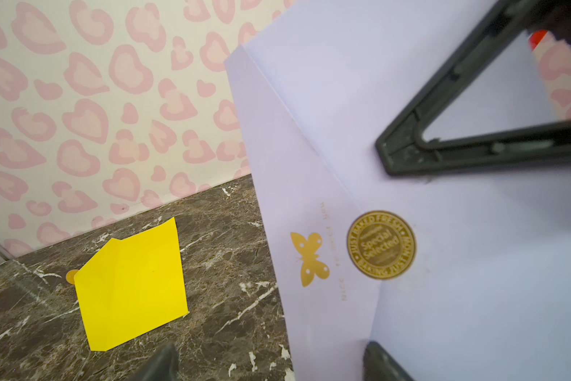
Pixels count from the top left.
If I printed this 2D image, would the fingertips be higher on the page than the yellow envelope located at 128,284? no
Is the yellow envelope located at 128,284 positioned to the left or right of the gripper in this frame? left
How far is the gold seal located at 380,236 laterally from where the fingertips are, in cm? right: 4.1 cm
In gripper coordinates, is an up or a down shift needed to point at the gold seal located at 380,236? up
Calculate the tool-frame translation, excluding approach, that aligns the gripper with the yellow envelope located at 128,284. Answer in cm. left: 22.0 cm, down: 17.7 cm
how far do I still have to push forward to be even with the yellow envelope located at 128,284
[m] 0.238 m
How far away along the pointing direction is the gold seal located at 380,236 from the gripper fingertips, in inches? 0.5 in
